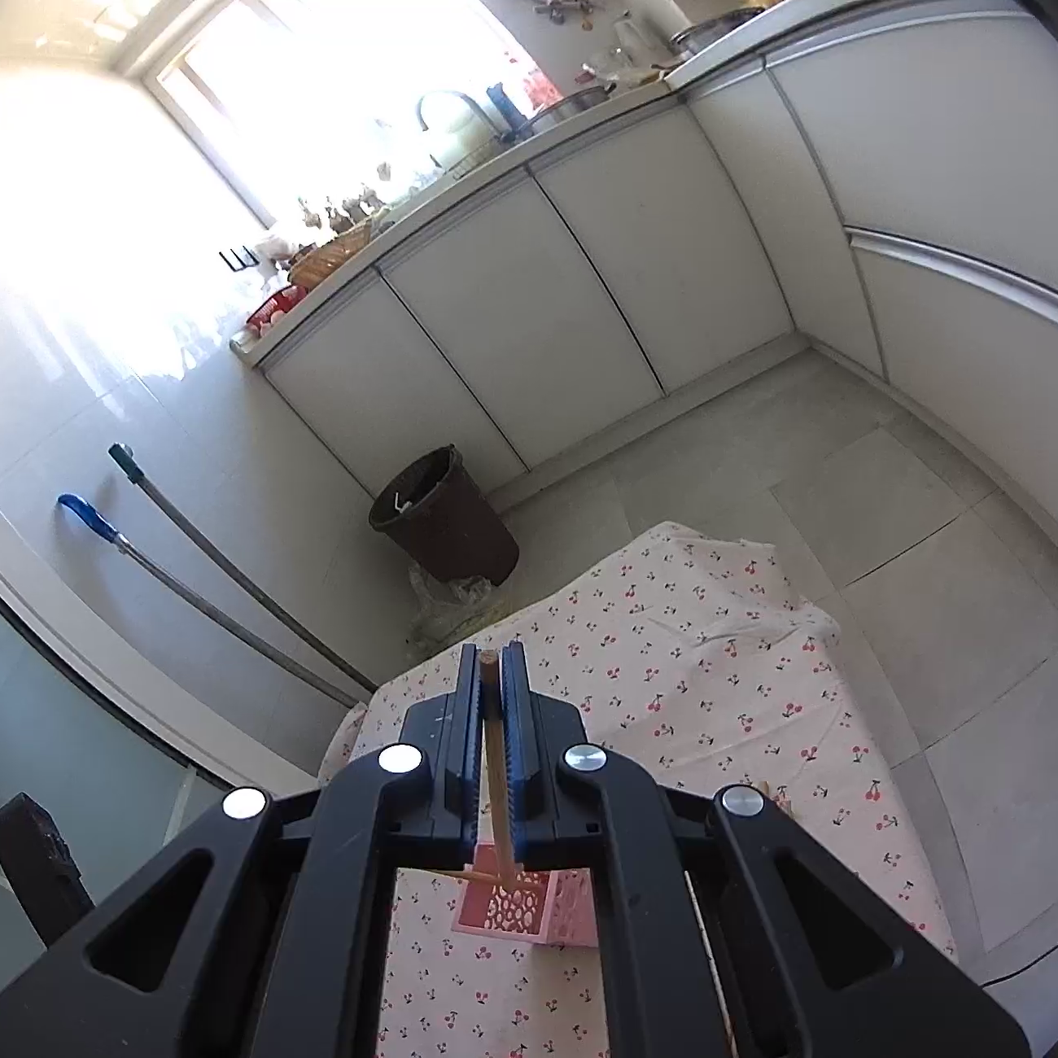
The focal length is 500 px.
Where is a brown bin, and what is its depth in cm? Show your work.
Location: (450, 526)
Edge pixels: (407, 553), (487, 503)
Span in the image = sqrt((487 - 407)^2 + (553 - 503)^2) = 94 px
Physical span ≈ 20.8 cm
Distance from the camera = focal length * physical span / span in the image = 500 * 20.8 / 94 = 110.6 cm
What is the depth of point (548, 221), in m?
0.907
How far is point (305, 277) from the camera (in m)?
1.071
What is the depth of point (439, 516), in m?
1.033
